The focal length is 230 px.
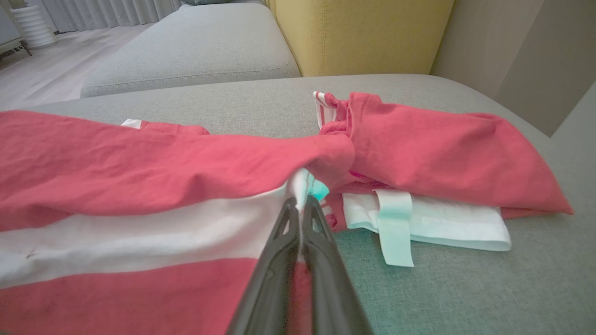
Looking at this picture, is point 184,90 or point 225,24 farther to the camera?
point 225,24

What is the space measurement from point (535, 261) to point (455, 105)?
0.241m

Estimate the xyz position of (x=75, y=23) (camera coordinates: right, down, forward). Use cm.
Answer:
(-288.0, -210.6, 276.5)

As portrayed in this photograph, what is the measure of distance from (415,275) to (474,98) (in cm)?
34.8

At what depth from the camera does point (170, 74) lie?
534 mm

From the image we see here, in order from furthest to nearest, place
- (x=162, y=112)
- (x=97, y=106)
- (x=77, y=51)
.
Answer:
1. (x=77, y=51)
2. (x=97, y=106)
3. (x=162, y=112)

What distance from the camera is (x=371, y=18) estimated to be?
1.494ft

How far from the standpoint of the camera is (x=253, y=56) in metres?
0.580

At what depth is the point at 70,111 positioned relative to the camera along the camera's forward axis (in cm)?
32.1

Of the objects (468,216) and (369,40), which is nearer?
(468,216)

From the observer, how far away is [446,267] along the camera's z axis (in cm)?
15.8

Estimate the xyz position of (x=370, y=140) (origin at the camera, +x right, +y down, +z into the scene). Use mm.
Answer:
(57, -36, 180)

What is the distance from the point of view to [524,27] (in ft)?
1.185

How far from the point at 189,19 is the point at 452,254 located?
3.762 feet

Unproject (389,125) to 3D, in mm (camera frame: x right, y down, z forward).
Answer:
(79, -52, 197)

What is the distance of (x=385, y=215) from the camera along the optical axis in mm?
162

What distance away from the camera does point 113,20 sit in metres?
2.832

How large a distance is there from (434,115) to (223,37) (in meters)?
0.665

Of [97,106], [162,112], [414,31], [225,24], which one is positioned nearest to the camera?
[162,112]

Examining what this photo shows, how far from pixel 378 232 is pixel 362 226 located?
0.012 m

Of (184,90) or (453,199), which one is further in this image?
(184,90)

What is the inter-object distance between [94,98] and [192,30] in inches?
19.98

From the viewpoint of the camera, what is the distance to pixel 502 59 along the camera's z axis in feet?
1.340
